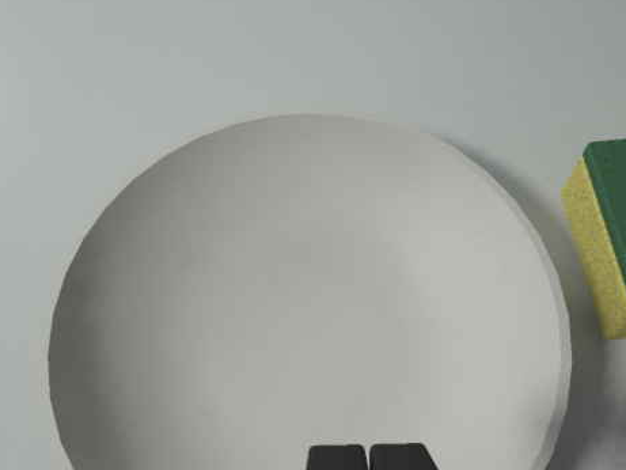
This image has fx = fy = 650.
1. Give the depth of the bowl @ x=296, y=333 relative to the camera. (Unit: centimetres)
22.0
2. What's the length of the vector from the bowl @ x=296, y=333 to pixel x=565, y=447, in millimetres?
92
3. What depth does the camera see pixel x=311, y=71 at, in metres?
0.279
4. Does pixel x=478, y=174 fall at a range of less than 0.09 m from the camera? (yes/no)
No.
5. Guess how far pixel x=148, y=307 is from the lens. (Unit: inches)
8.7
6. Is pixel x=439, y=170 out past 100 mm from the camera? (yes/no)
Yes.
